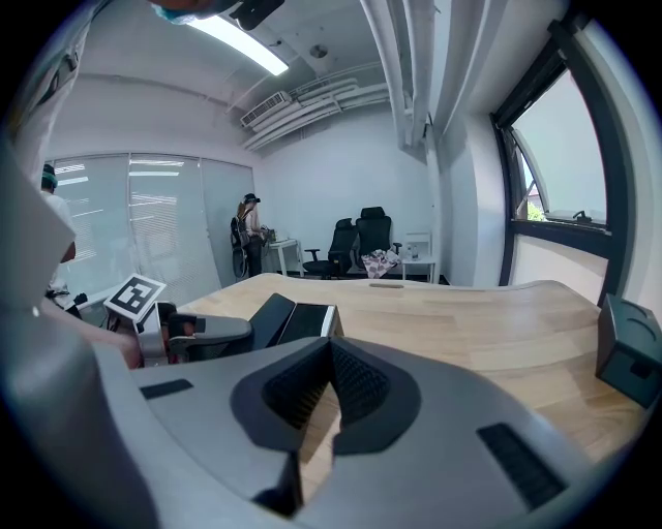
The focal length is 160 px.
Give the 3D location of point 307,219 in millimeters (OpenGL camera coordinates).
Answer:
(-435, 724, -2710)

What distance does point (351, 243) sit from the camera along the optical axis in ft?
7.150

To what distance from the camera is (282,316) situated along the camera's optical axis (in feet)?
0.759

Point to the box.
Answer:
[630, 351]

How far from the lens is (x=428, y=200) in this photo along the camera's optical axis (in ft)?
6.243

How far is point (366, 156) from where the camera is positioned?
6.835ft

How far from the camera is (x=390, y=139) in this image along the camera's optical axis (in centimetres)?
188.7

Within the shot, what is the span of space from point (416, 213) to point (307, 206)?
175.9 cm

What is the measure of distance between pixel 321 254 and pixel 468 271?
2162 mm

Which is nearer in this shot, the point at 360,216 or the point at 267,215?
the point at 360,216

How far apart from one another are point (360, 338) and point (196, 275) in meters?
2.824

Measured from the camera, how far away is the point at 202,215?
207.8 centimetres

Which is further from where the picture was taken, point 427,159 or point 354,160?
point 354,160

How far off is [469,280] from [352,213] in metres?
1.792

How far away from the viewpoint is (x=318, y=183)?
8.138 ft

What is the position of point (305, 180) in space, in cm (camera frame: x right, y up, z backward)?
(-46.5, 140.2, -255.1)

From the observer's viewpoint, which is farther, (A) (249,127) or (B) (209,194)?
(A) (249,127)

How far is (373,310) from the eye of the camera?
382 millimetres

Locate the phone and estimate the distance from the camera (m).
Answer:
(299,318), 0.223 m
